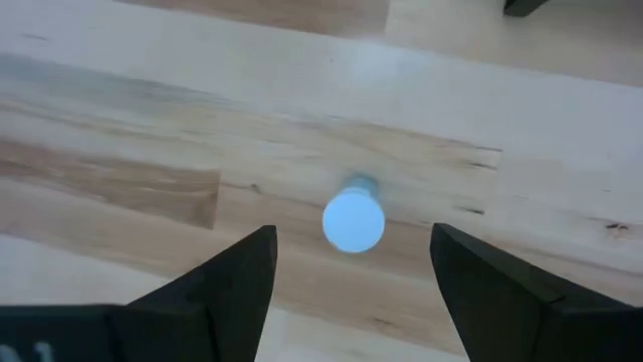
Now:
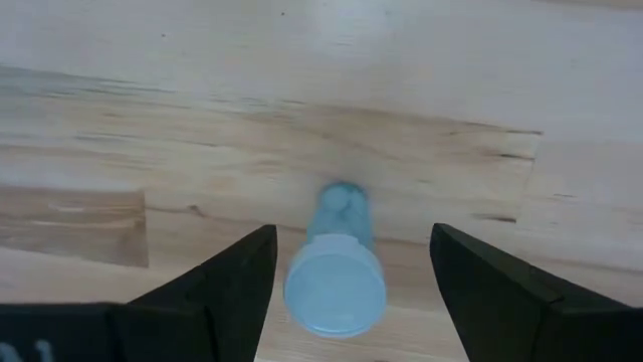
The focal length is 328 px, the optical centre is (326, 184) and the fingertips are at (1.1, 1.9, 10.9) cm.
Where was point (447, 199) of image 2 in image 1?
[435, 193]
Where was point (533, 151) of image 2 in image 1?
[496, 163]
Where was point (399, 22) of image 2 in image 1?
[406, 69]
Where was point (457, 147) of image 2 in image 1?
[442, 156]
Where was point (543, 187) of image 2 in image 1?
[504, 189]
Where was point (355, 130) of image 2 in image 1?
[373, 139]
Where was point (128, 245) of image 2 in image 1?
[201, 211]
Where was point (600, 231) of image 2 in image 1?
[547, 225]
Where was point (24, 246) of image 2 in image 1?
[127, 205]
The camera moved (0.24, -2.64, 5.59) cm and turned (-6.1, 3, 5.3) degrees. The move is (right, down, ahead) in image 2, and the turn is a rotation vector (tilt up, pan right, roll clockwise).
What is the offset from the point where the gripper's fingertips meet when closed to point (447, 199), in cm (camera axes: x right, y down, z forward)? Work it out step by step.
Match in image 1: (435, 193)
Lens distortion: small
With the camera's turn undone = (435, 193) rotated by (6.1, -3, -5.3) degrees = (415, 149)
Disparity in y = 149 − 199 = -50 px
Pixels from centre = 149 − 184 = -35 px
Depth = (focal length × move down − pixels from centre × move ahead) / disparity = (328 × (-2.64) − (-35) × 5.59) / (-50) = (-865.92 − (-195.65)) / (-50) = -670.27 / (-50) = 13.4 cm
Right of the camera = (x − centre x) × depth / focal length = (447 − 326) × 13.4 / 328 = 4.9 cm
Down from the camera = (y − centre y) × depth / focal length = (199 − 184) × 13.4 / 328 = 0.6 cm
From the fingertips = (right, down, depth) − fingertips = (4.9, 0.6, 13.4) − (1.1, 1.9, 10.9) = (3.8, -1.3, 2.5) cm
Between the fingers? no
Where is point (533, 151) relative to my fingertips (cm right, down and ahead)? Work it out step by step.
Match in image 1: (496, 163)
Lens distortion: small
With the camera's turn undone = (496, 163) rotated by (6.1, -3, -5.3) degrees = (473, 114)
Disparity in x = 473 − 533 = -60 px
Pixels from centre = 473 − 326 = 147 px
Depth = (focal length × move right − pixels from centre × move ahead) / disparity = (328 × 0.24 − 147 × 5.59) / (-60) = (78.72 − 821.73) / (-60) = -743.01 / (-60) = 12.4 cm
Right of the camera = (x − centre x) × depth / focal length = (533 − 326) × 12.4 / 328 = 7.8 cm
Down from the camera = (y − centre y) × depth / focal length = (151 − 184) × 12.4 / 328 = -1.2 cm
From the fingertips = (right, down, depth) − fingertips = (7.8, -1.2, 12.4) − (1.1, 1.9, 10.9) = (6.7, -3.1, 1.5) cm
Between the fingers? no
